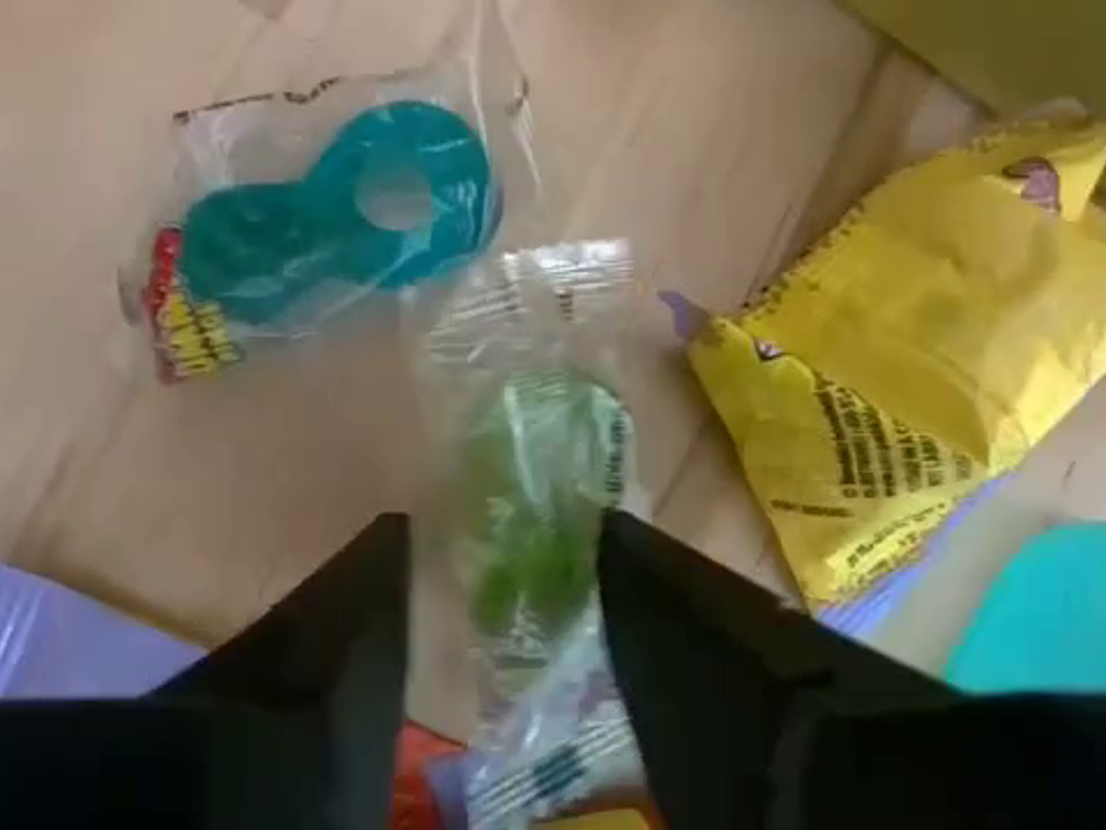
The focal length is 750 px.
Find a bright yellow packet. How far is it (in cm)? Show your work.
Pixel: (904, 346)
Edges: (749, 486), (1100, 209)
Size in pixels = √((1100 − 749)² + (486 − 209)²) = 447 px
Actual size ≈ 5.9 cm
Depth = focal length × actual size / size in pixels = 750 × 5.9 / 447 = 9.9 cm
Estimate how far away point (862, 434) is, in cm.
9.8
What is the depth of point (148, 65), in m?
0.101
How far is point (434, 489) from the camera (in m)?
0.108
